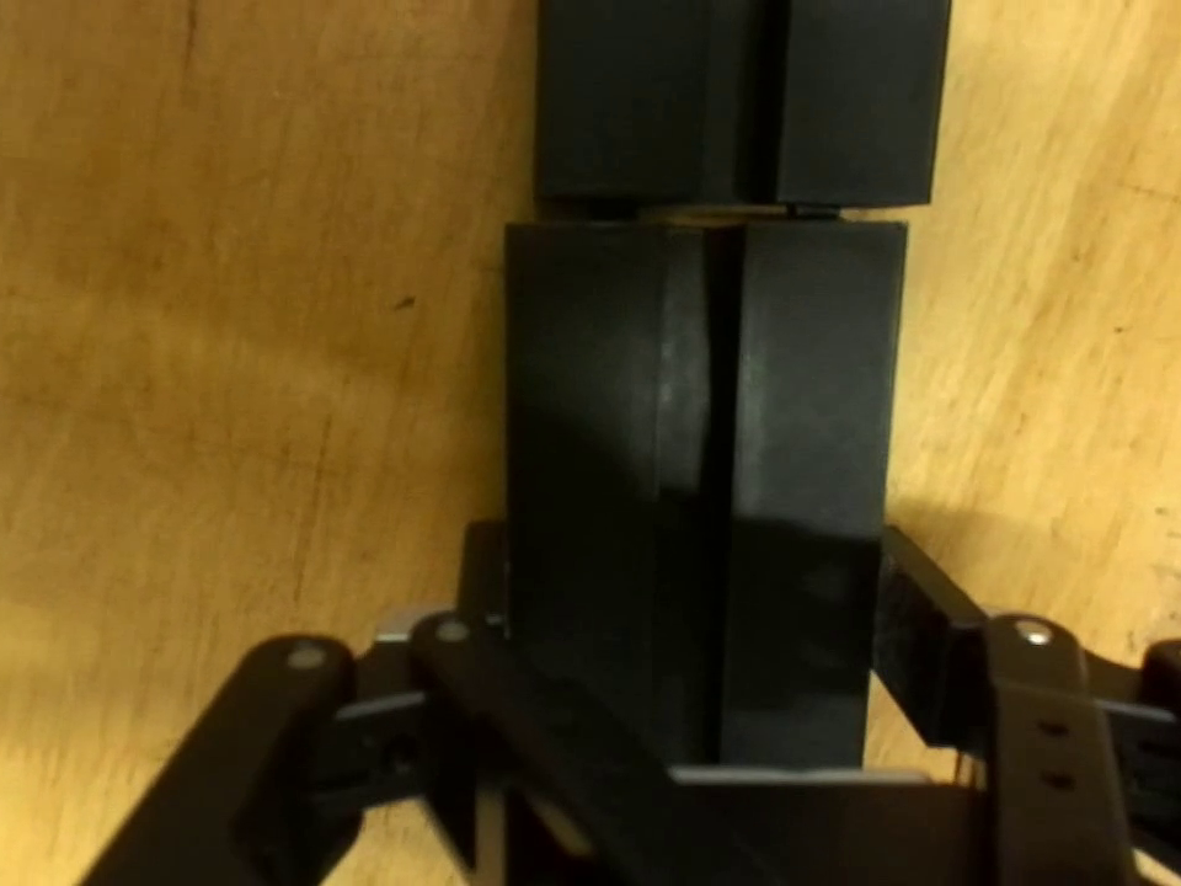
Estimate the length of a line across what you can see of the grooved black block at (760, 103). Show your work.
Physical size ≈ 6.1 cm
Opposite edges: (538, 103), (939, 103)
Apparent size = 939 - 538 = 401 px
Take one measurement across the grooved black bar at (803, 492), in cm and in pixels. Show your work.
Physical size ≈ 2.4 cm
Opposite edges: (734, 488), (882, 498)
Apparent size = √((882 - 734)² + (498 - 488)²) = 148 px
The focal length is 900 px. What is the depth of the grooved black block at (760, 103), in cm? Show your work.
Depth = focal length · physical size / apparent size = 900 · 6.1 / 401 = 13.7 cm
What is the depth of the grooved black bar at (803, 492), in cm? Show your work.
Depth = focal length · physical size / apparent size = 900 · 2.4 / 148 = 14.6 cm
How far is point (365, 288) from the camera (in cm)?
15.7
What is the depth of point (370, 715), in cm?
11.3
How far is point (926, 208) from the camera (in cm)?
16.0
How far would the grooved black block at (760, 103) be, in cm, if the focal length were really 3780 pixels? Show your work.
Depth = focal length · physical size / apparent size = 3780 · 6.1 / 401 = 57.5 cm
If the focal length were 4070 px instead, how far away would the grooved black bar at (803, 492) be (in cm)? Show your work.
Depth = focal length · physical size / apparent size = 4070 · 2.4 / 148 = 66.0 cm
